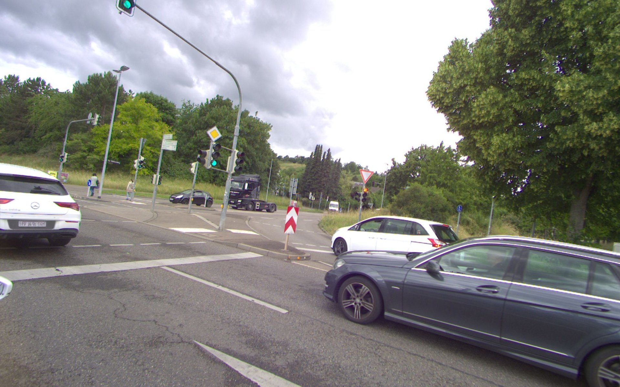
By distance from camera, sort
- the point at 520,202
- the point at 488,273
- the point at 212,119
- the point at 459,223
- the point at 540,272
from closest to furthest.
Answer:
the point at 540,272, the point at 488,273, the point at 520,202, the point at 459,223, the point at 212,119

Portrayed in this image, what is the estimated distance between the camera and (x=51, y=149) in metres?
52.9

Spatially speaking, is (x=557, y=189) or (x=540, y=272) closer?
(x=540, y=272)

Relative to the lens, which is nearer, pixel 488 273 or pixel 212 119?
pixel 488 273

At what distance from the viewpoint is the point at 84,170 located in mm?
45176

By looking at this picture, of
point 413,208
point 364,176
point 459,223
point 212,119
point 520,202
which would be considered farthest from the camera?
point 212,119

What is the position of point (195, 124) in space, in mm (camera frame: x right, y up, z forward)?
(-20243, 13051, 55783)

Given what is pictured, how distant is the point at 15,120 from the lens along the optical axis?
177 ft

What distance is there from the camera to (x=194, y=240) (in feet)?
31.3

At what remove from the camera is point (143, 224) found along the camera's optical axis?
37.2ft

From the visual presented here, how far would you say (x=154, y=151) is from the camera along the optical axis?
156ft

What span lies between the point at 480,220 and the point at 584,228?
66.7ft

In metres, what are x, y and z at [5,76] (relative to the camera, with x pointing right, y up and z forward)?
(-67.48, 26.70, 70.31)

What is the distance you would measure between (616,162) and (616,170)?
40.3 inches

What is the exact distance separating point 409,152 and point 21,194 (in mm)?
46964

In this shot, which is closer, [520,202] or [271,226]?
[520,202]

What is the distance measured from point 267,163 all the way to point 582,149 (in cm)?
5701

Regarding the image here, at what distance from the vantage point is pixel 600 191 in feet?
32.5

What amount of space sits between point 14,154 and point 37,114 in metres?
7.34

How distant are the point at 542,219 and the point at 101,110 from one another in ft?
189

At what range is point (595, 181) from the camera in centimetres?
1014

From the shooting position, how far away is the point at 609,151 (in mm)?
7323

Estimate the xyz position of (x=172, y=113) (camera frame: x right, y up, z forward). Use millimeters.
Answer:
(-27926, 17174, 63906)
